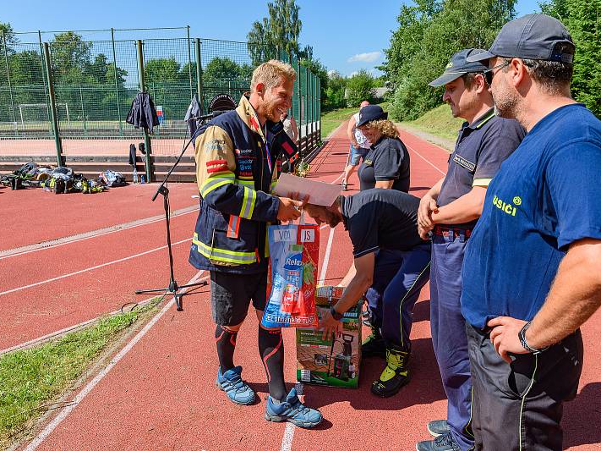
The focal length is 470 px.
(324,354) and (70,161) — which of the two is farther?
(70,161)

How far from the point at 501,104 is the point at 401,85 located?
2075 inches

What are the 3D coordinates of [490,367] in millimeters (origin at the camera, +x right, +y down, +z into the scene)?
(726, 542, 1783)

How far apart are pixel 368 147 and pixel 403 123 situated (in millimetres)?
40163

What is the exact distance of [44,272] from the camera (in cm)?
628

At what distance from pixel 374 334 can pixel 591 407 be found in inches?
65.8

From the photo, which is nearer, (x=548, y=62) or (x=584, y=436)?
(x=548, y=62)

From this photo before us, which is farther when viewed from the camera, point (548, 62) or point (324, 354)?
point (324, 354)

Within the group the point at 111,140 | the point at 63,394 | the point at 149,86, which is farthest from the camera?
the point at 111,140

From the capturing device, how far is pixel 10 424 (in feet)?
10.4

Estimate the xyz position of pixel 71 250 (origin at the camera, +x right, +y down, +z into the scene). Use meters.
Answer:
(-3.59, 0.38, 7.29)

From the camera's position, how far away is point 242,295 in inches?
121

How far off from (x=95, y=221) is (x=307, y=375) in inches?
277

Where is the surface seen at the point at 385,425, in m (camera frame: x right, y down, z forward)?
(0.58, 1.37, 3.20)

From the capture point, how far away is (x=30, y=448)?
2.96 metres

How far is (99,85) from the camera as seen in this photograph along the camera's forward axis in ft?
54.2

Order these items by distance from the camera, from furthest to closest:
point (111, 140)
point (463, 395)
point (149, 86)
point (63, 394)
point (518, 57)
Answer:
1. point (111, 140)
2. point (149, 86)
3. point (63, 394)
4. point (463, 395)
5. point (518, 57)

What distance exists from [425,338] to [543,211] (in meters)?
3.13

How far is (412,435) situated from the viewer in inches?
122

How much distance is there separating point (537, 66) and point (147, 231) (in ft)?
25.2

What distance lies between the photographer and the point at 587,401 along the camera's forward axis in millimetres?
3355

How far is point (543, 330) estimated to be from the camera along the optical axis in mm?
1484

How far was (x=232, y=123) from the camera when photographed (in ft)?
9.32
